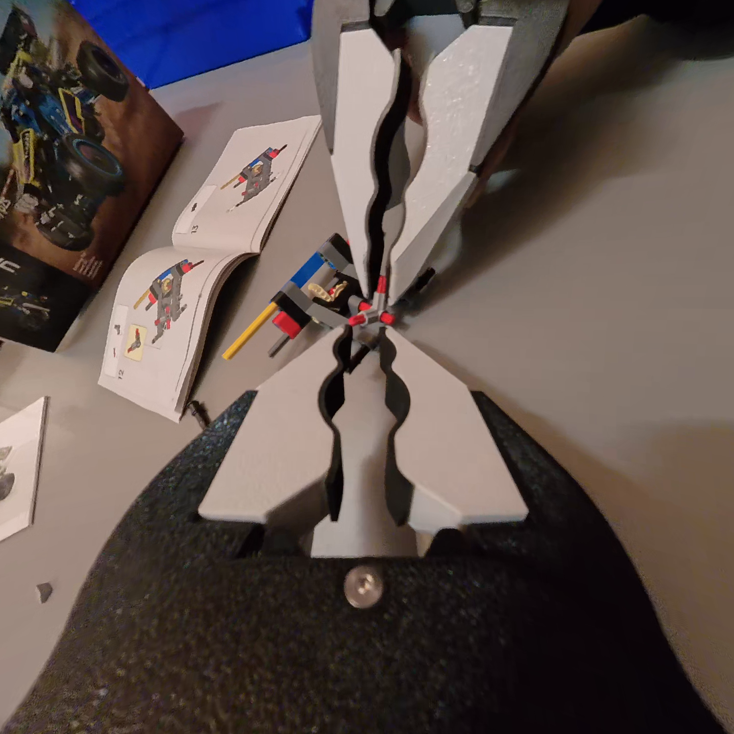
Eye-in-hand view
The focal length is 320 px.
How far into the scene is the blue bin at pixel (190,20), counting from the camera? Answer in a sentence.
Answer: The blue bin at pixel (190,20) has a depth from the camera of 33.2 centimetres.
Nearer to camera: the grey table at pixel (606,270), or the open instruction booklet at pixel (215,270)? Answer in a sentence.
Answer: Checking the grey table at pixel (606,270) against the open instruction booklet at pixel (215,270), the one with less depth is the grey table.
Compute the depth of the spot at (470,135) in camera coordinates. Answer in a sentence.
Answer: The spot at (470,135) lies at roughly 11.6 centimetres from the camera.
